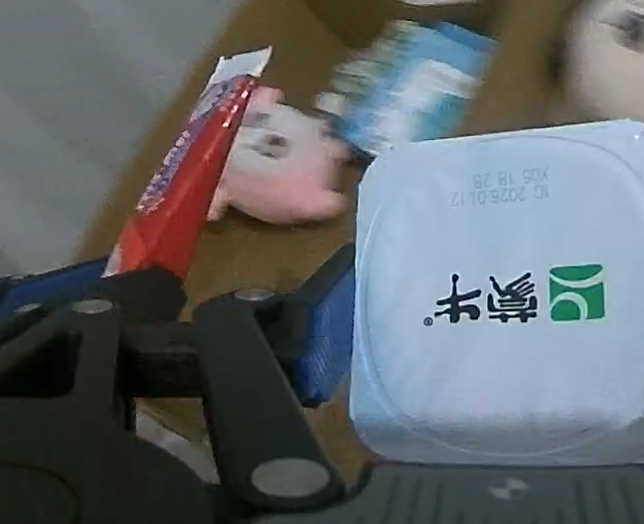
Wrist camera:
The depth of the point at 19,372 is 8.7 cm.
The estimated depth of the point at 582,88 from the camera is 37.7 cm.
Comparing how far the point at 418,73 and the point at 625,449 are from the camera, the nearer is the point at 625,449.
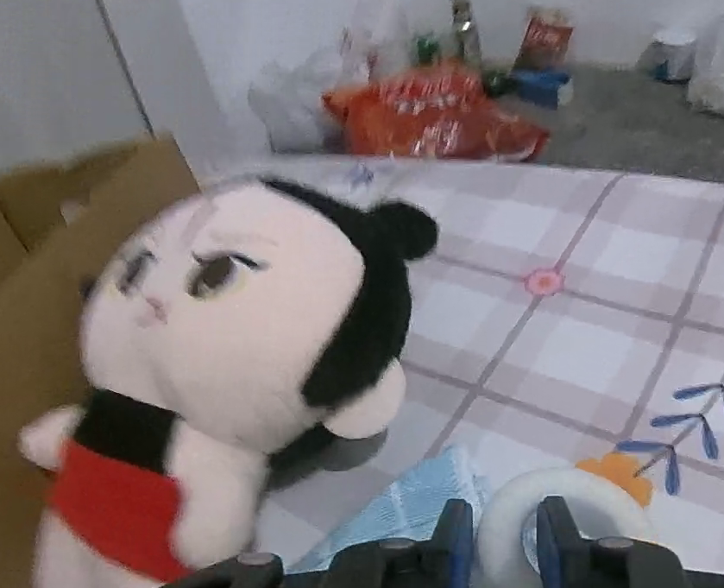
The depth of the point at 553,459 is 25.5 cm.
The estimated depth of the point at 206,331 from the camera is 23.2 cm.
Comparing how far the point at 207,584 and the point at 150,343 are from the camera, the nearer is the point at 207,584.
